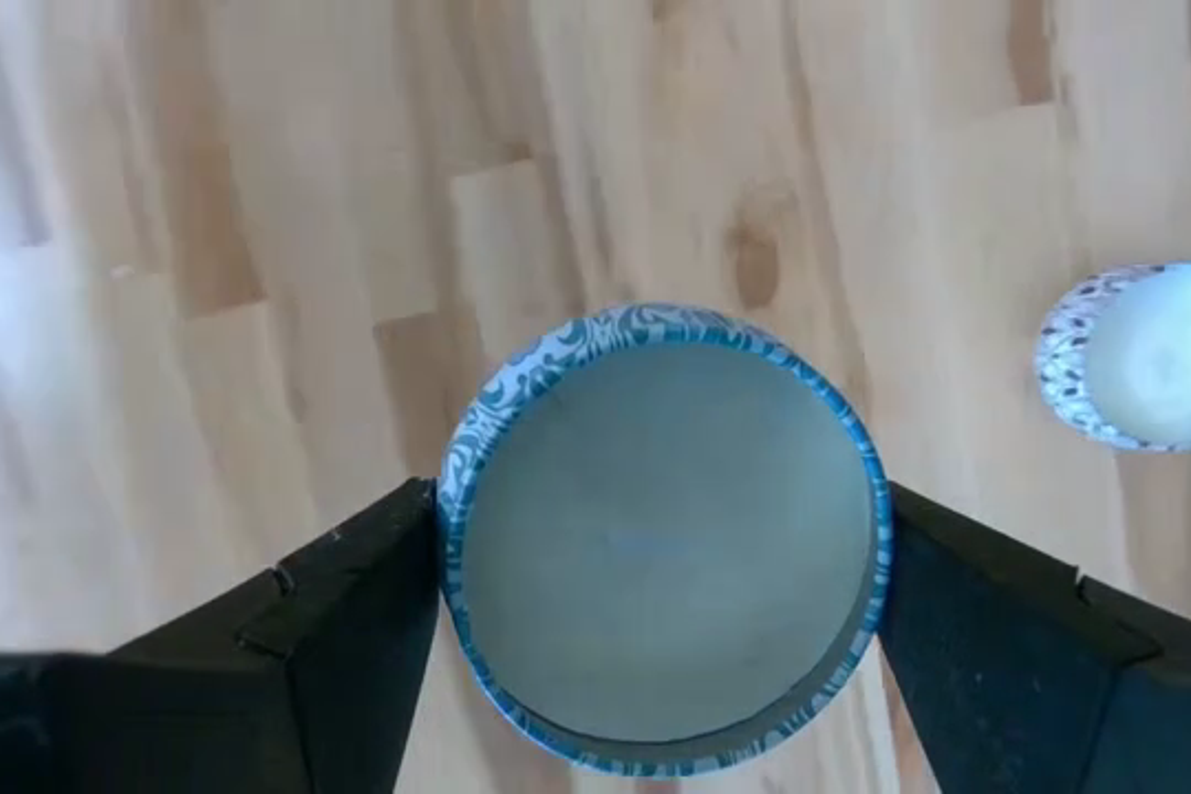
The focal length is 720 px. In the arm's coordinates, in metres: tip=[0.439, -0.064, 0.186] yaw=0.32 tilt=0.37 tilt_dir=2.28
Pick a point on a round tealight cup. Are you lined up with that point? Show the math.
Round tealight cup: pixel (649, 530)
Spot straight below the gripper: (652, 528)
Error right in the image ≈ 0.001 m
Error up in the image ≈ 0.002 m
Image right, in the arm's axes = (cos(yaw), sin(yaw)) = (cos(0.32), sin(0.32)) = (0.949, 0.315)
Image up, in the arm's axes = (-sin(yaw), cos(yaw)) = (-0.315, 0.949)
Move = error right × image right + error up × image up = 0.001 × (0.949, 0.315) + 0.002 × (-0.315, 0.949) = (0.000, 0.002) m
Target = tip + move = (0.439, -0.064) + (0.000, 0.002) = (0.439, -0.062) m
Length of the move = √(0.000² + 0.002²) = 0.002 m
Lined up (within 0.02 m)? 0.002 < 0.02, so yes
